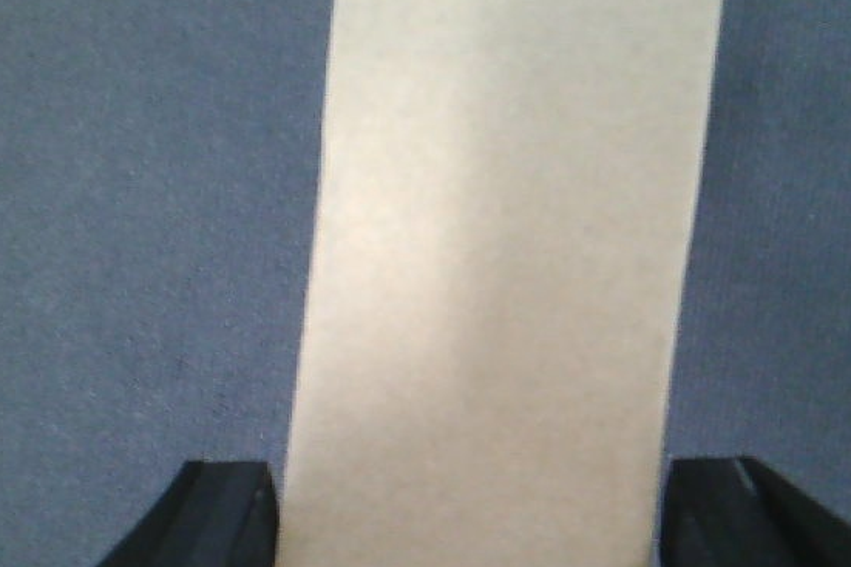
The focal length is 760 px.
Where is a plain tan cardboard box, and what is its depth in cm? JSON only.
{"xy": [516, 102], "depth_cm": 9.8}
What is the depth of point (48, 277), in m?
0.283
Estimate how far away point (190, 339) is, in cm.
27.6
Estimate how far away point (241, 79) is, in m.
0.272
